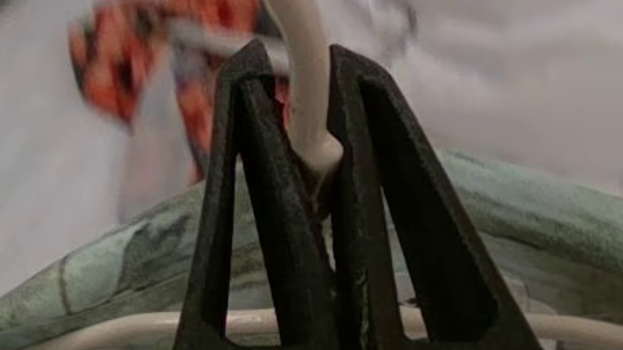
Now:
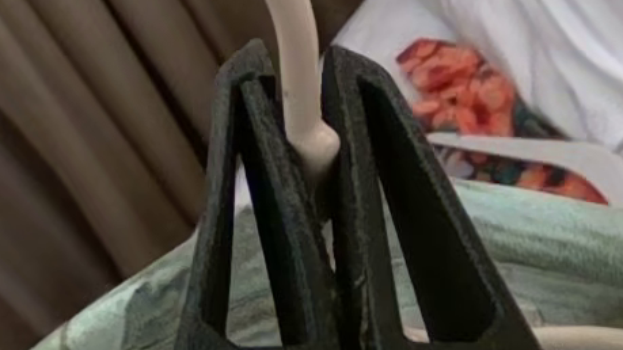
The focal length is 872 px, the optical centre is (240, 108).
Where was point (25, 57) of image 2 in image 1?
out of view
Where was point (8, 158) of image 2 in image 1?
out of view
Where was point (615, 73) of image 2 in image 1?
out of view
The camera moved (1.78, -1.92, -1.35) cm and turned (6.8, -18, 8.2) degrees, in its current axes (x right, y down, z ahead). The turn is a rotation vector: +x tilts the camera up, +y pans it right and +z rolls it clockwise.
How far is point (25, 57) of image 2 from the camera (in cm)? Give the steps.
In image 1: out of view, so can't triangulate
Depth by eye ≈ 165.2 cm
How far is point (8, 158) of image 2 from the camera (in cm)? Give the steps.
In image 1: out of view, so can't triangulate
Depth by eye ≈ 183.2 cm
